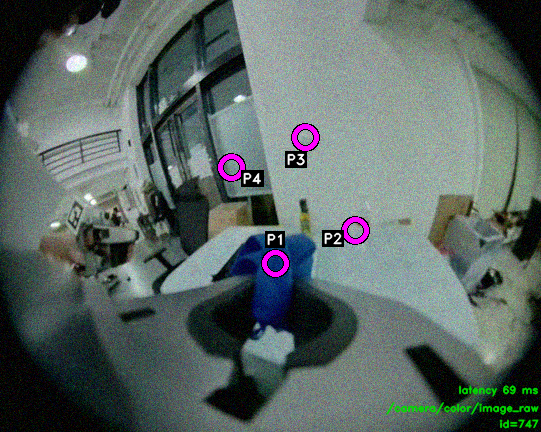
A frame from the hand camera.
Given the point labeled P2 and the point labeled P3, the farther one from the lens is the point labeled P3.
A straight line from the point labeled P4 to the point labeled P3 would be 118.1 cm long.
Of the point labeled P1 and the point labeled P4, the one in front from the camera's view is the point labeled P1.
